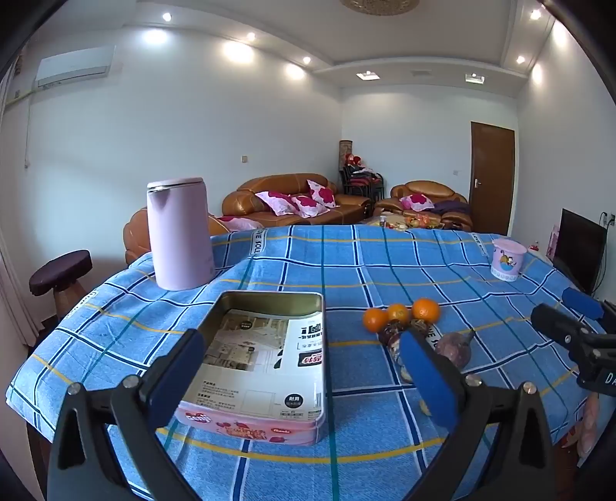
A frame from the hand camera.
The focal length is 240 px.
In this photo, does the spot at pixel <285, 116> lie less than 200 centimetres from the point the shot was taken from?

No.

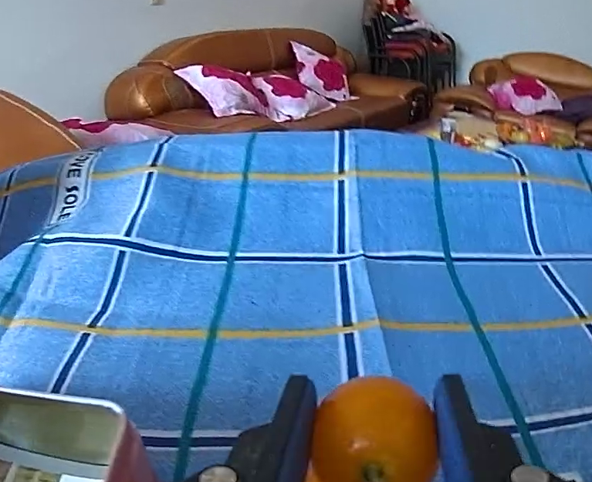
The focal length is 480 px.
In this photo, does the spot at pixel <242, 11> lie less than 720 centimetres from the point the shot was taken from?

Yes.

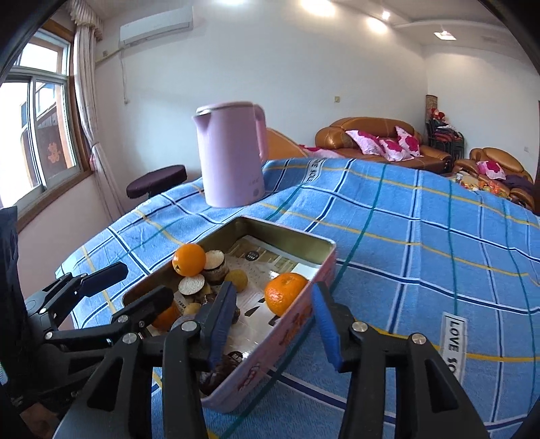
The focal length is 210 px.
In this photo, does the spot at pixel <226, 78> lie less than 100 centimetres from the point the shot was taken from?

No.

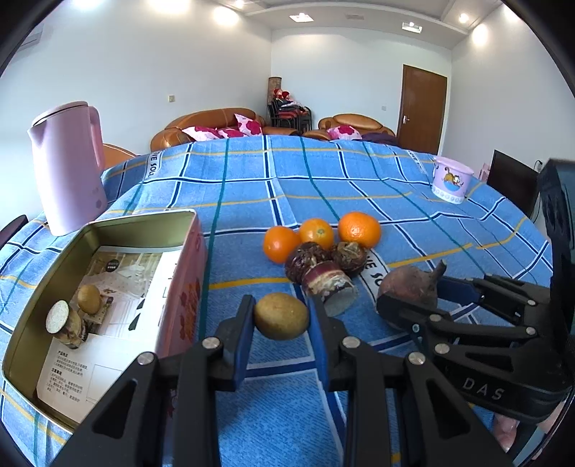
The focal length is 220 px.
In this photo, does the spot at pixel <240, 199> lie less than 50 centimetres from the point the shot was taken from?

Yes.

